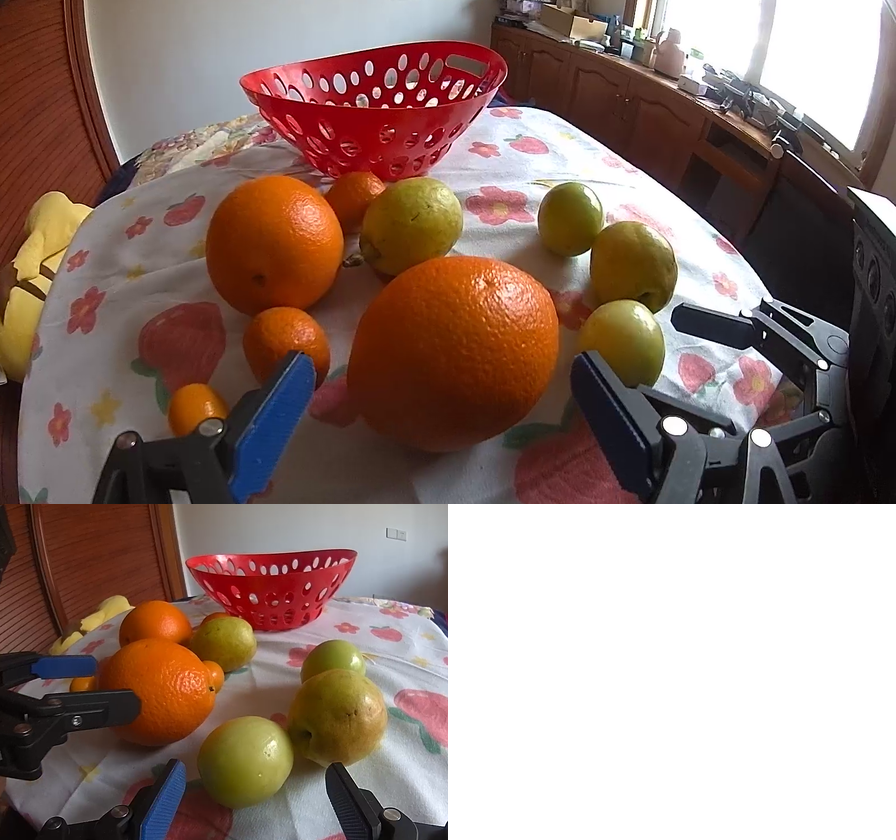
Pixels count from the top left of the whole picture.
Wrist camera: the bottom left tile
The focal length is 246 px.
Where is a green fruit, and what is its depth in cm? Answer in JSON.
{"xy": [245, 761], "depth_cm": 10.8}
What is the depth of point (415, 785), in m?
0.127
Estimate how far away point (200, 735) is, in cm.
18.3
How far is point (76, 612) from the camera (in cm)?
73.9
